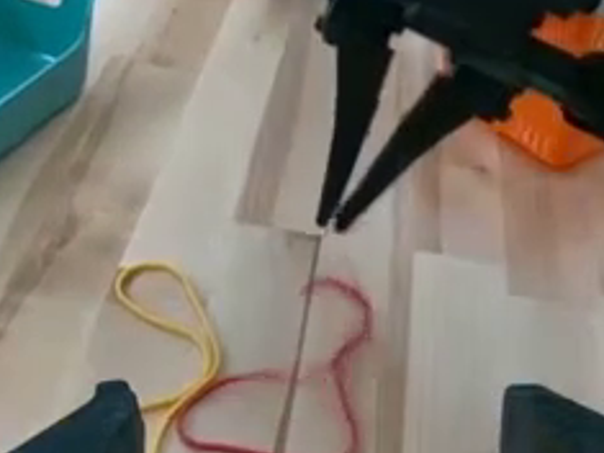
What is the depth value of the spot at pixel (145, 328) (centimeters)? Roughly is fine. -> 34 centimeters
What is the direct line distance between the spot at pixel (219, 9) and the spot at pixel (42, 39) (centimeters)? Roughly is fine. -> 13 centimeters
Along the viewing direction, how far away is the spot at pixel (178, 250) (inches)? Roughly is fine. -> 15 inches
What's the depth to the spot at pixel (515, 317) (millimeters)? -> 374 millimeters
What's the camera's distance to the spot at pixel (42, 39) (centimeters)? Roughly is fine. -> 48 centimeters
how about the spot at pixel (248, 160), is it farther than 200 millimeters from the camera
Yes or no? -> yes
